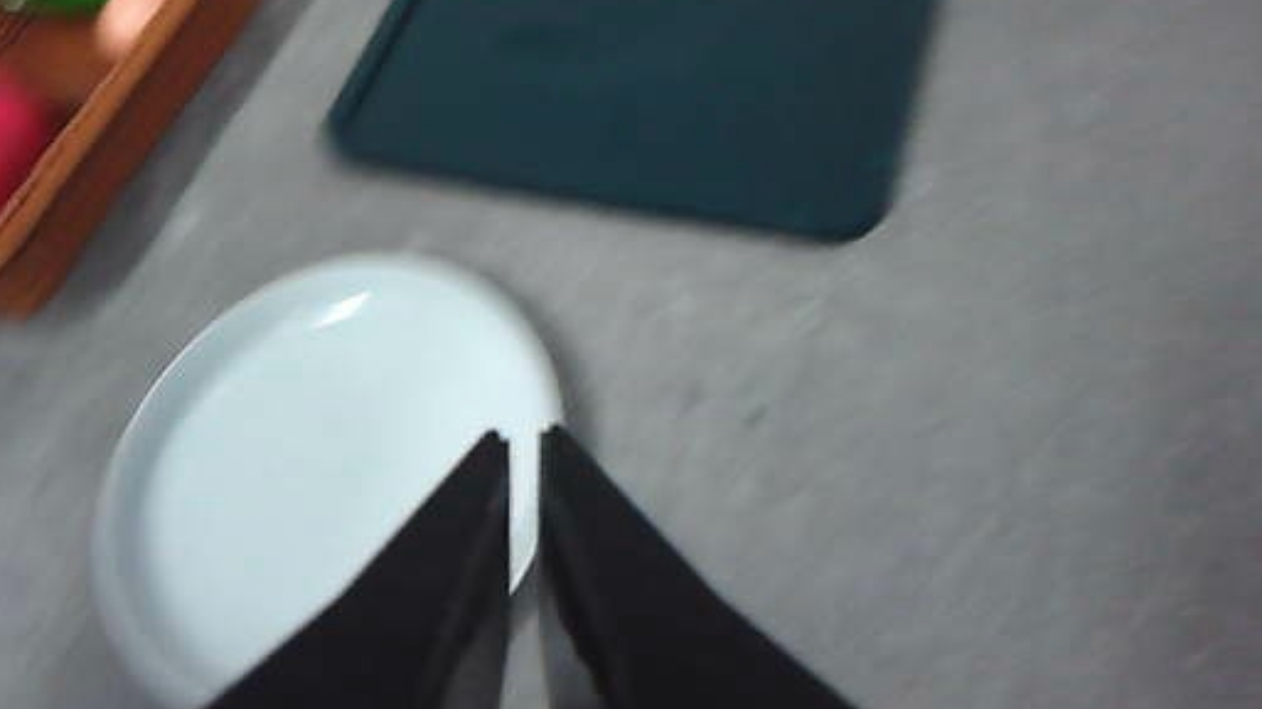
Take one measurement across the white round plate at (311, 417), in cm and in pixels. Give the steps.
Actual size ≈ 18.9 cm
Edges: (95, 548), (553, 373)
Size in the image = √((553 - 95)² + (548 - 373)²) = 490 px
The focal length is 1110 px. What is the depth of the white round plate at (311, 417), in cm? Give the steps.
Distance from the camera = focal length · actual size / size in the image = 1110 · 18.9 / 490 = 42.8 cm
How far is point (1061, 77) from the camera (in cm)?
44.7
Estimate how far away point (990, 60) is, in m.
0.461
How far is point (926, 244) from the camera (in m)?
0.421
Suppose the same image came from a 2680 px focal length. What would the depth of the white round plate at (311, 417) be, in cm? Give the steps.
Distance from the camera = focal length · actual size / size in the image = 2680 · 18.9 / 490 = 103.4 cm
